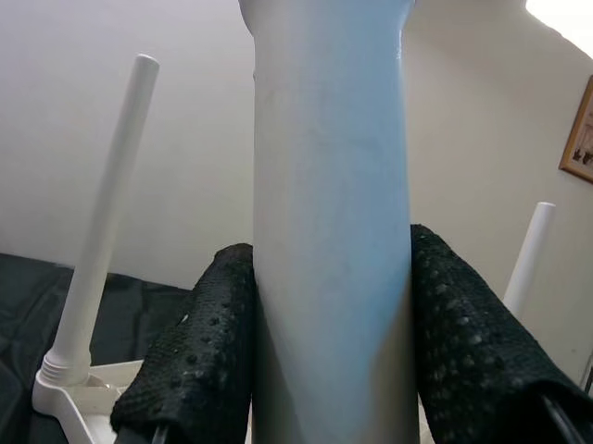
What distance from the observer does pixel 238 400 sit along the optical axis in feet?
0.208

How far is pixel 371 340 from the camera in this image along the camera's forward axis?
0.233 ft

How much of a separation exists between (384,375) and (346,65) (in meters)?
0.063

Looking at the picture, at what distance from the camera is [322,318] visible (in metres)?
0.071

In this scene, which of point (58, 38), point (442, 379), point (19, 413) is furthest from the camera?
point (58, 38)

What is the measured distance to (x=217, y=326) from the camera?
61 mm

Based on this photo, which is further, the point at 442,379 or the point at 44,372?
the point at 44,372

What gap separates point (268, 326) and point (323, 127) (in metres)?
0.042

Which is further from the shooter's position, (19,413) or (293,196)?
(19,413)

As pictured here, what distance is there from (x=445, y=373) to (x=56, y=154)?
972 mm

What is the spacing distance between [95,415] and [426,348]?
476 millimetres

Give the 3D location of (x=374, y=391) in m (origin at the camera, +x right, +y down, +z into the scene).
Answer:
(0.014, 0.032, 0.070)

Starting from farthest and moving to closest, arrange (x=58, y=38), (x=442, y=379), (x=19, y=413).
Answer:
(x=58, y=38), (x=19, y=413), (x=442, y=379)

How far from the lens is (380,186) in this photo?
0.077 meters

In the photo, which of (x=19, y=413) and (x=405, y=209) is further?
(x=19, y=413)

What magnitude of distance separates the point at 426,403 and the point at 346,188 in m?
0.043

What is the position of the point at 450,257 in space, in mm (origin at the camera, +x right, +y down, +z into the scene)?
(30, 8, 75)

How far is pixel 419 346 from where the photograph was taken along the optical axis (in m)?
0.073

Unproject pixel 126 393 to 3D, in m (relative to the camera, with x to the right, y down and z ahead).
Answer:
(-0.026, 0.026, 0.056)

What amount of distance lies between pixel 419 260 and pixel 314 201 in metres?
0.026

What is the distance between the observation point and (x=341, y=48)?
78 mm

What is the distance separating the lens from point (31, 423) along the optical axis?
39.5 centimetres

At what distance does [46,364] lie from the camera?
44.6cm
